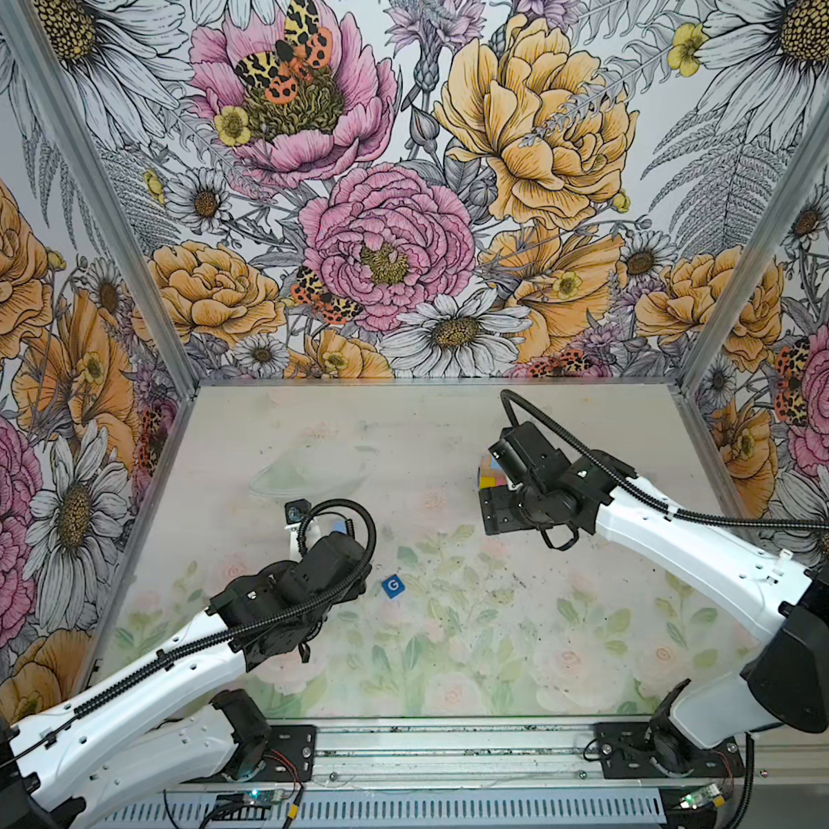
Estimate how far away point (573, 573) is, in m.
0.936
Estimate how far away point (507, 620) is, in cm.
87.9
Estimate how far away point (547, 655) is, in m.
0.844
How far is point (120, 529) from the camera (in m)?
0.999
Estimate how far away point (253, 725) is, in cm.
66.0
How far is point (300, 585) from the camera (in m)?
0.580
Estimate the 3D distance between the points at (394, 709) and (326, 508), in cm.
35.8
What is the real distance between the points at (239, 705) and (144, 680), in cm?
24.9
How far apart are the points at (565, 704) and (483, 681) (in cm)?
12.7
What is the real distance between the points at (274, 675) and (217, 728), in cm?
19.5
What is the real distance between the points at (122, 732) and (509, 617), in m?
0.602
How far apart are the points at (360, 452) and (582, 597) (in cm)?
51.5
